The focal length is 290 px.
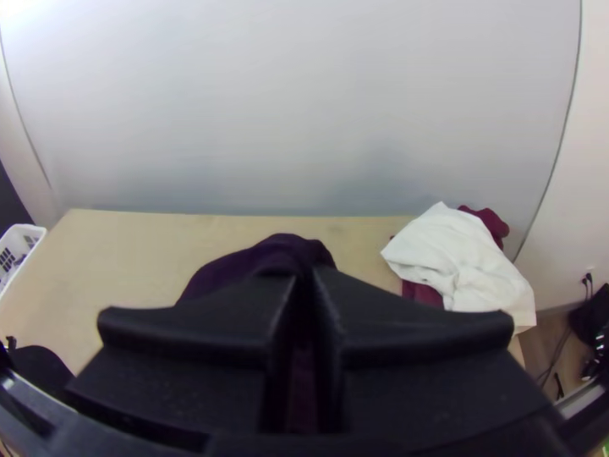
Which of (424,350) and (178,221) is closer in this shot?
(424,350)

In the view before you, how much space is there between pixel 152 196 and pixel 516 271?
37.70 inches

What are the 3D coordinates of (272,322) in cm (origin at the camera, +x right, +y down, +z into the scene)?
(-0.6, 1.7, 5.0)

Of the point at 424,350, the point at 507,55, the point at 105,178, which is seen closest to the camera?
the point at 424,350

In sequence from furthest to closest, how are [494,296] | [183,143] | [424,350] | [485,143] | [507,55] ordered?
[183,143]
[485,143]
[507,55]
[494,296]
[424,350]

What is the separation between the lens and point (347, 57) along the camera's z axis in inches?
19.97

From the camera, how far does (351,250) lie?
0.55m

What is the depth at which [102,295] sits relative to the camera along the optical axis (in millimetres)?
502

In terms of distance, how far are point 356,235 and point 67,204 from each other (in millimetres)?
1223

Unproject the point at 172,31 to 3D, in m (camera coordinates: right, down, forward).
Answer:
(-0.304, -0.432, 0.493)

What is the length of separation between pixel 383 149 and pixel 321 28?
30.5 cm

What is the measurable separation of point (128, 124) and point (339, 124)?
23.01 inches

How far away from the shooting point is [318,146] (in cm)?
65.5

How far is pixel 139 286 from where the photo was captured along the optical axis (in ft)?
1.71

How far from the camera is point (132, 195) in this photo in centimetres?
84.4

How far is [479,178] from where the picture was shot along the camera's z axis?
0.64 metres

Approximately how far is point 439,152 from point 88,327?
86.1 centimetres

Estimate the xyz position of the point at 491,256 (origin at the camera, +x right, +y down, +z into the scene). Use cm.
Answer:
(28.9, 5.1, 38.5)

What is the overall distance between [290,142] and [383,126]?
218 millimetres

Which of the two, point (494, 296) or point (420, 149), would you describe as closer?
point (494, 296)

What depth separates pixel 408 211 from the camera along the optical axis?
0.74 meters

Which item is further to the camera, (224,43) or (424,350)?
(224,43)

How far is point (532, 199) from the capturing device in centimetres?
65.7
